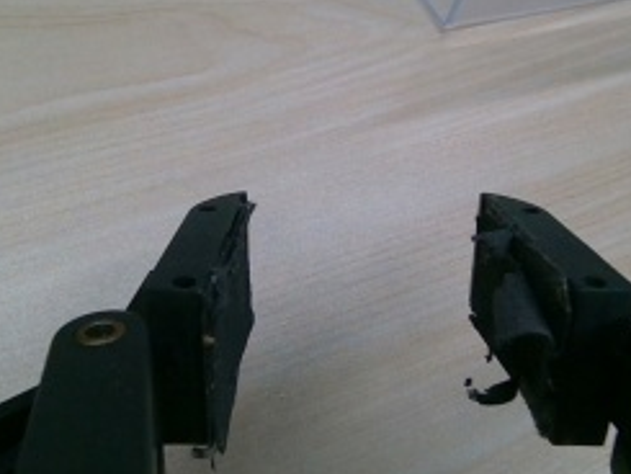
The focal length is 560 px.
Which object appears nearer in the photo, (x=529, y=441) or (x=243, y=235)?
(x=243, y=235)

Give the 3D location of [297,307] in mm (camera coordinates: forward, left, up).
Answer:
(137, 4, -17)

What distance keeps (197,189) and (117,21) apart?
67mm

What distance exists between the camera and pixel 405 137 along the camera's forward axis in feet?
0.546

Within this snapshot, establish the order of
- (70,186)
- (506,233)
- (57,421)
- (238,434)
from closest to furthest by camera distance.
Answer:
(57,421) < (506,233) < (238,434) < (70,186)

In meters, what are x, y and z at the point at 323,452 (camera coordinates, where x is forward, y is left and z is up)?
(0.123, -0.002, -0.046)

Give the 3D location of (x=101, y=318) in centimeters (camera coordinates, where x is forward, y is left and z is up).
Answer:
(7.2, 2.7, -1.0)

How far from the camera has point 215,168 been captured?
152 millimetres

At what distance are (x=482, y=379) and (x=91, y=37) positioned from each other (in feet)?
0.483

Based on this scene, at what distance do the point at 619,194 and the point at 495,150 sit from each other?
40 mm

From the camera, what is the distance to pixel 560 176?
16.9cm

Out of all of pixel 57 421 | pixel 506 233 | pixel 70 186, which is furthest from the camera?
pixel 70 186

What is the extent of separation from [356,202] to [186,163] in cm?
4.7

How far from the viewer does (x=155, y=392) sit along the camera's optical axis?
66 mm

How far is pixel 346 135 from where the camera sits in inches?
6.44

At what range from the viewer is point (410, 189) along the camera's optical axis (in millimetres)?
158

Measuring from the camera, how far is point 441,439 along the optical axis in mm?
128

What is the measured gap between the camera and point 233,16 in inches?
7.06

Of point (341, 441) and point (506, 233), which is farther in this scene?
point (341, 441)

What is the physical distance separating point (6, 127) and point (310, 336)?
0.098 meters

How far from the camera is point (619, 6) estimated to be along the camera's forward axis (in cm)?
21.2

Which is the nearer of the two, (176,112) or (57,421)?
(57,421)

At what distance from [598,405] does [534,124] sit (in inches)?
4.72
